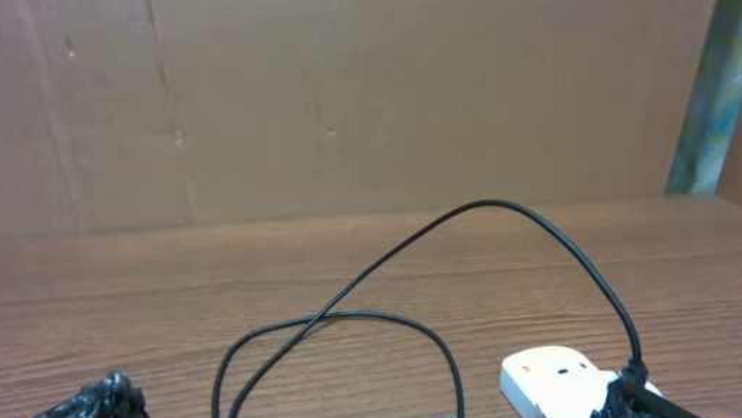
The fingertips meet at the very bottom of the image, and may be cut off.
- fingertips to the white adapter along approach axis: 7 inches
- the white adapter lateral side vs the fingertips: right
